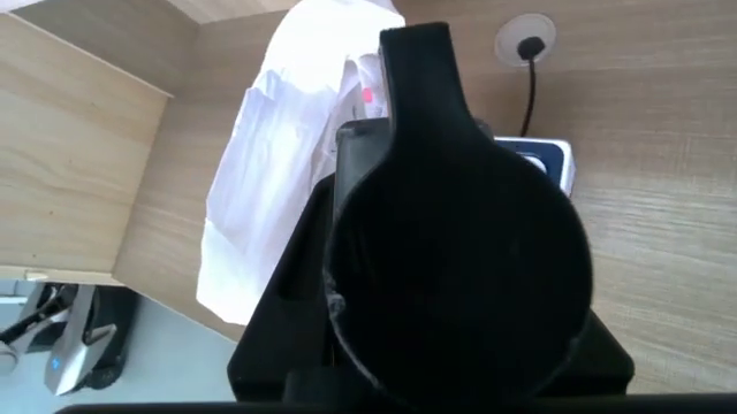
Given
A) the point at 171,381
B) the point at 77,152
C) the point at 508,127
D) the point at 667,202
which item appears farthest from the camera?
the point at 171,381

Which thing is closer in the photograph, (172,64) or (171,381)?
(172,64)

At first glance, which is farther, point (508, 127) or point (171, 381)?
point (171, 381)

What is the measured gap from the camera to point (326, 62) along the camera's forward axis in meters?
0.411

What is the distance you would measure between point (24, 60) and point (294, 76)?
37.4 cm

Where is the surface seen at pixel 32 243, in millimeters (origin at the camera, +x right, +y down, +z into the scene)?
(-478, 55, 533)

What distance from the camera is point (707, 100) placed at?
294 millimetres

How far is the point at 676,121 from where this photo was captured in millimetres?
300

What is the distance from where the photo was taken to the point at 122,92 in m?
0.593

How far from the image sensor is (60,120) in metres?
0.532

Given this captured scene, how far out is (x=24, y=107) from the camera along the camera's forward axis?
49.9 centimetres

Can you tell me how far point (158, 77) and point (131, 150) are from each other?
0.127 m

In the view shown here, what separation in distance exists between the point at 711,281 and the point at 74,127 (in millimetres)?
749

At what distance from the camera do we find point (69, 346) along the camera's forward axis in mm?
1433

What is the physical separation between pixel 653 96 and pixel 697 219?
0.352ft

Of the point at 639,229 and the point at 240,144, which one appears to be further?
the point at 240,144

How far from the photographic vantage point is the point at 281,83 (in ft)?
1.394

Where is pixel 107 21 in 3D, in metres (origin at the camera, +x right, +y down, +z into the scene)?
(-0.376, -0.265, 0.541)

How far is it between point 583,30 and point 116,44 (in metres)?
0.617

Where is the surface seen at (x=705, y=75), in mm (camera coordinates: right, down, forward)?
(268, -103, 299)

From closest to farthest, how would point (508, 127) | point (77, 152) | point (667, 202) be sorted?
1. point (667, 202)
2. point (508, 127)
3. point (77, 152)

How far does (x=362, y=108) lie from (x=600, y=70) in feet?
0.772

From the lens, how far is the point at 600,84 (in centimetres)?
33.5
